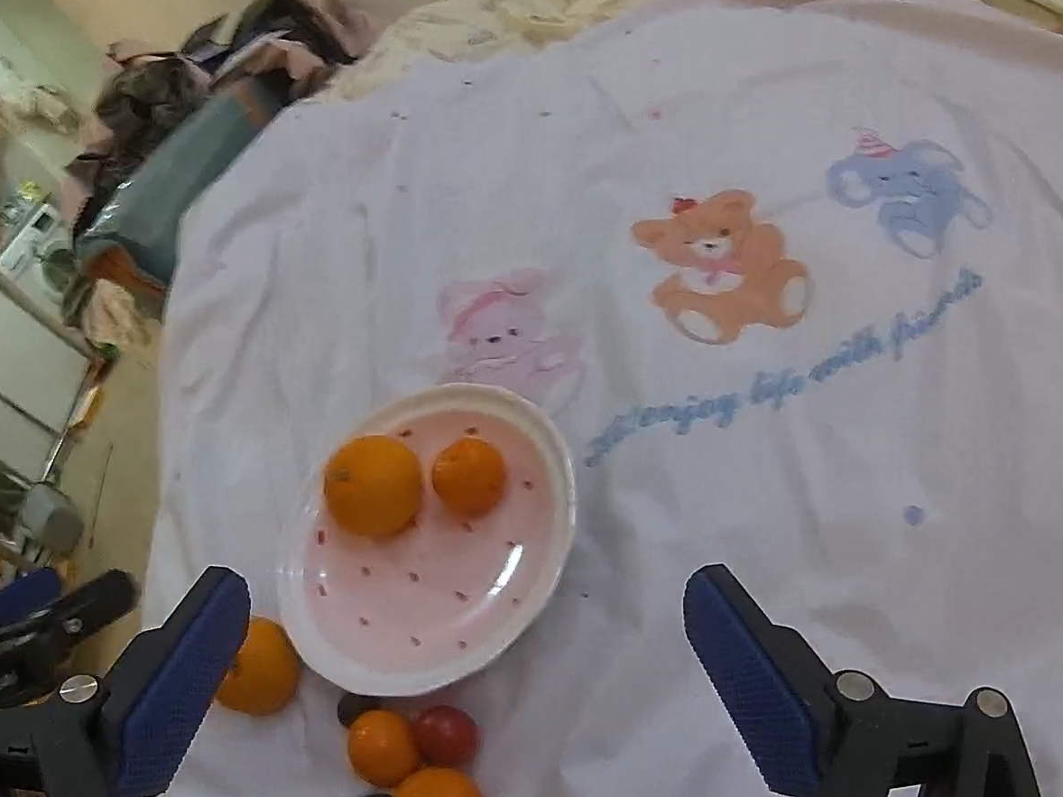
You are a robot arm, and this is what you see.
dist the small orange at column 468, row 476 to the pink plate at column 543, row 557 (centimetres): 6.3
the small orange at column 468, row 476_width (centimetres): 4.3
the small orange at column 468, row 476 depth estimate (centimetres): 30.8
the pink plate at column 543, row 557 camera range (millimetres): 277
